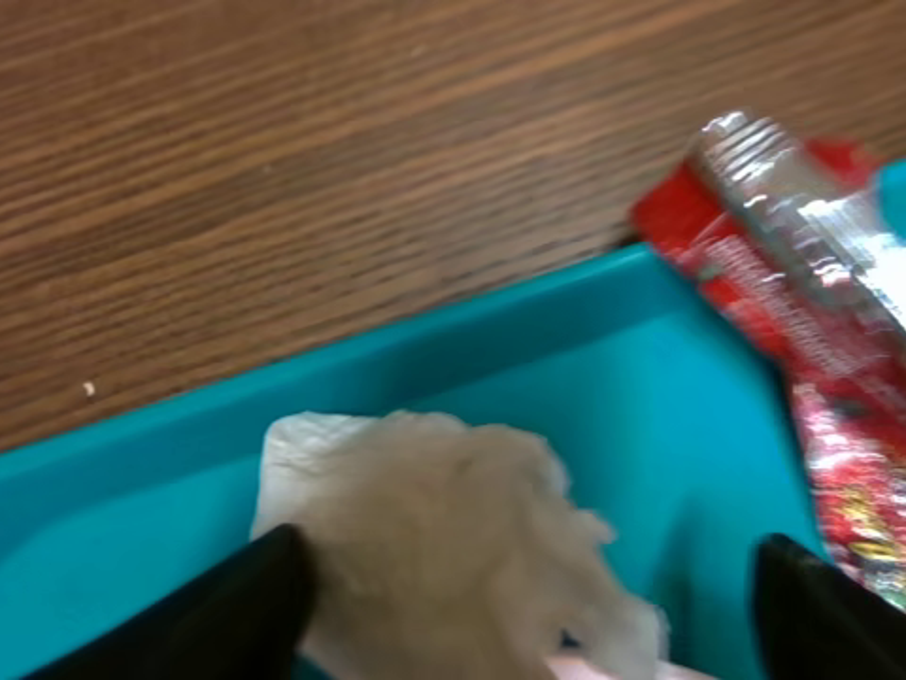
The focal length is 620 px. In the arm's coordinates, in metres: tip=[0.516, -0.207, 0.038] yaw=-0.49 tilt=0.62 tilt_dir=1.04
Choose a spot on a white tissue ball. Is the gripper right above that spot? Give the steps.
White tissue ball: at (429, 539)
Going straight down, the gripper lands at: (527, 559)
Error right in the picture: about -0.014 m
Error up in the picture: about 0.004 m
Picture right, in the arm's axes = (cos(yaw), sin(yaw)) = (cos(-0.49), sin(-0.49)) = (0.882, -0.471)
Picture up, in the arm's axes = (-sin(yaw), cos(yaw)) = (0.471, 0.882)
Move = error right * picture right + error up * picture up = -0.014 * (0.882, -0.471) + 0.004 * (0.471, 0.882) = (-0.010, 0.010) m
Target = tip + move = (0.516, -0.207) + (-0.010, 0.010) = (0.506, -0.197) m
Distance to move = sqrt((-0.010)^2 + 0.010^2) = 0.014 m
Lined up (within 0.02 m)? 0.014 < 0.02, so yes
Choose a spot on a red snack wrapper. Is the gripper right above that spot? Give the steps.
Red snack wrapper: at (891, 380)
Going straight down, the gripper lands at: (527, 559)
Error right in the picture: about 0.063 m
Error up in the picture: about 0.029 m
Picture right, in the arm's axes = (cos(yaw), sin(yaw)) = (cos(-0.49), sin(-0.49)) = (0.882, -0.471)
Picture up, in the arm's axes = (-sin(yaw), cos(yaw)) = (0.471, 0.882)
Move = error right * picture right + error up * picture up = 0.063 * (0.882, -0.471) + 0.029 * (0.471, 0.882) = (0.069, -0.004) m
Target = tip + move = (0.516, -0.207) + (0.069, -0.004) = (0.585, -0.211) m
Distance to move = sqrt(0.069^2 + (-0.004)^2) = 0.069 m
Lined up (within 0.02 m)? 0.069 >= 0.02, so no
